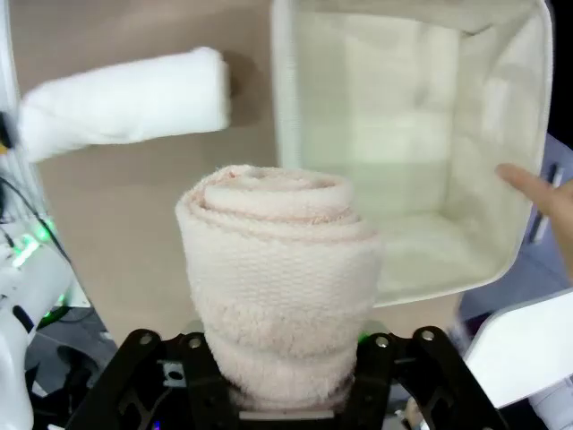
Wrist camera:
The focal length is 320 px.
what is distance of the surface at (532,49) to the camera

0.190 meters

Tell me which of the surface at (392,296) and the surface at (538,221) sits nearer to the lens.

the surface at (392,296)

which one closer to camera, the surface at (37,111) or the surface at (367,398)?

the surface at (367,398)

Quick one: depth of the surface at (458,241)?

0.335 meters

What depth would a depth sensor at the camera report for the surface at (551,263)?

1.440 meters

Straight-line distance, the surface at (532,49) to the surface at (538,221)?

1.525 meters

